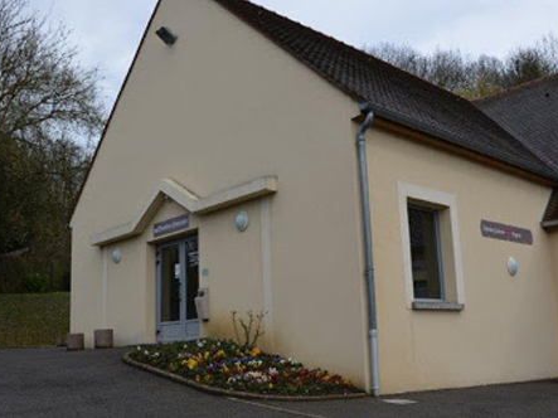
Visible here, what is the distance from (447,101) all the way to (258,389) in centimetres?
1020

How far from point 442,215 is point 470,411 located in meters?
4.07

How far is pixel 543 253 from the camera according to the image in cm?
1359

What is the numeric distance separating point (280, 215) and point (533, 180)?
19.2 feet

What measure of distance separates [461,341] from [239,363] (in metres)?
3.58

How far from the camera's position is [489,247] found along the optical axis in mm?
12092

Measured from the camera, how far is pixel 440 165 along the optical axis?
445 inches

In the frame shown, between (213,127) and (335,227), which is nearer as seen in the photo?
(335,227)

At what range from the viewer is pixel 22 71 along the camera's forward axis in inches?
966

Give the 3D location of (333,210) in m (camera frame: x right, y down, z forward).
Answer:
(0.77, 0.03, 9.91)

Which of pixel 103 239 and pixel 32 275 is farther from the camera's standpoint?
pixel 32 275

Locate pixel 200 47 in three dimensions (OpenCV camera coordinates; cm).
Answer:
(-151, -313, 1339)

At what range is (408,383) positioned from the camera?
9582mm

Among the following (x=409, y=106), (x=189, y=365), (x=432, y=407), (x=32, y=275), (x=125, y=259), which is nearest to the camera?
(x=432, y=407)

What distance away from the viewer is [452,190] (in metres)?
11.5

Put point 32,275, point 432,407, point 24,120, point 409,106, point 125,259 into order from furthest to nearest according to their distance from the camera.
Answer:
point 32,275, point 24,120, point 125,259, point 409,106, point 432,407

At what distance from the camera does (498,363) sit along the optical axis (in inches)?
455

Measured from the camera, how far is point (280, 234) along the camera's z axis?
35.4 ft

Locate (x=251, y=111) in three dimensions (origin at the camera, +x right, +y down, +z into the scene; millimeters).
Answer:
(-475, -1669, 11859)

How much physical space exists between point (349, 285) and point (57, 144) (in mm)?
19257

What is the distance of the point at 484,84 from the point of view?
3863cm

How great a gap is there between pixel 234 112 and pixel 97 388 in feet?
17.9
